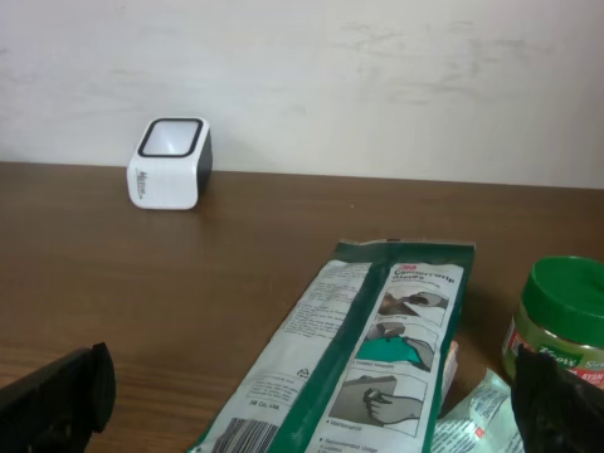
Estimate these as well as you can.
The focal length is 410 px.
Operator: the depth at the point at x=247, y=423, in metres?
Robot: I'd estimate 0.249 m.
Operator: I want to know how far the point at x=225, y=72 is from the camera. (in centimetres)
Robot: Its depth is about 57.5 cm.
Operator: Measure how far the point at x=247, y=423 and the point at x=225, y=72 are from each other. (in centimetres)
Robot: They're about 47.5 cm apart.
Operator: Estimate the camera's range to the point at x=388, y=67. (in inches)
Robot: The depth is 21.4 in.
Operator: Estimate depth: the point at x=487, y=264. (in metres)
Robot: It's roughly 0.424 m from the lens.
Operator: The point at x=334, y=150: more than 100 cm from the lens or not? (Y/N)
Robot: N.
